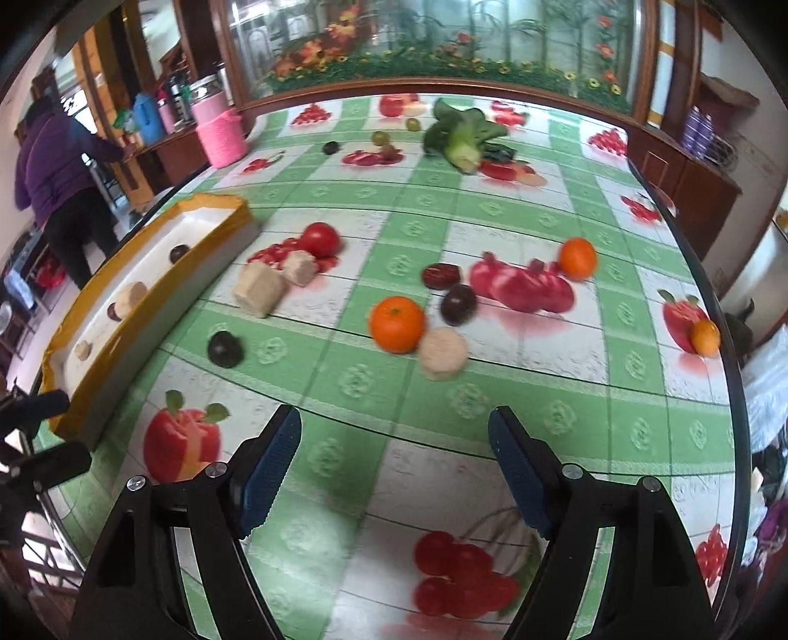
1. To pick up the dark plum, how wide is it across in centimetres? Roughly is fine. Number only.
3
2. Give me the range from the camera to the red date. Measure in centimetres. Roughly is fine. Number only.
21
3. Camera-wise, the green vegetable or the dark plum, which is closer?
dark plum
